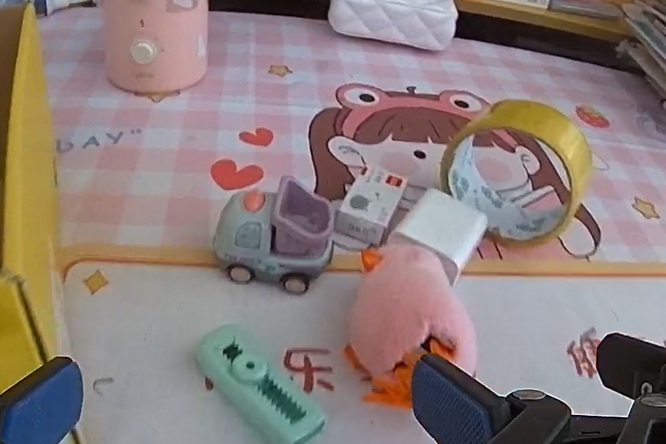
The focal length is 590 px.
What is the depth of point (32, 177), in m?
0.215
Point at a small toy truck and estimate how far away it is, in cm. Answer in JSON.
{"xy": [270, 235], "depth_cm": 29.6}
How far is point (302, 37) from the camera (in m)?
0.557
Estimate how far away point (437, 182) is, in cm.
39.2
